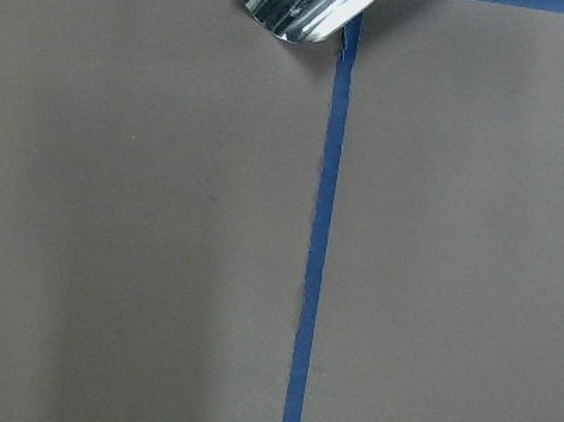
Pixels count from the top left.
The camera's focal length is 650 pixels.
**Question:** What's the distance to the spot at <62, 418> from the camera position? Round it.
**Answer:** about 38 cm

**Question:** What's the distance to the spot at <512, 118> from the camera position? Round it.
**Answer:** about 36 cm

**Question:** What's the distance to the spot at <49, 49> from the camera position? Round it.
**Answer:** about 37 cm

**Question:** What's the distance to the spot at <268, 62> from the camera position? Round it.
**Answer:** about 36 cm

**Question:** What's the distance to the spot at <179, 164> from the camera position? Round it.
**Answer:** about 37 cm

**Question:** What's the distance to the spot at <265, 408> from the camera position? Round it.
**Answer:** about 38 cm

